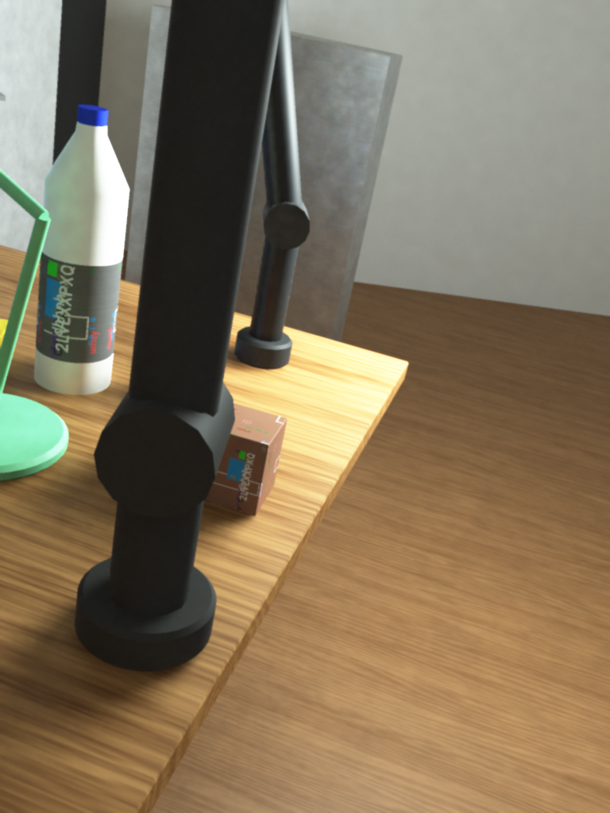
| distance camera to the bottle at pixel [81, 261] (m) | 0.917 |
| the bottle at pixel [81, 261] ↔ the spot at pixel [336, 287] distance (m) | 1.672 |
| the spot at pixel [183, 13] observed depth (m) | 0.458 |
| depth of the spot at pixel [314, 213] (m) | 2.483 |
